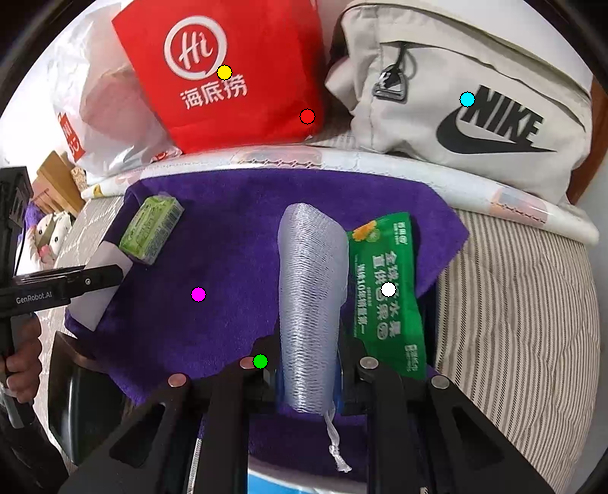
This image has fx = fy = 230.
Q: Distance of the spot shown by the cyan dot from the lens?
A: 0.132 metres.
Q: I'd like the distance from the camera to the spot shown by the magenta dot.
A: 0.181 metres.
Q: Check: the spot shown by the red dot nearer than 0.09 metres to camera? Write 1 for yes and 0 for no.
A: 0
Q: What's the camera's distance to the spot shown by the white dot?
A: 0.142 metres.
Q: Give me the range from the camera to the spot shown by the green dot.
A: 0.079 metres.
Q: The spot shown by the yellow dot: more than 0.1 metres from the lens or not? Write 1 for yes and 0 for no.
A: 1
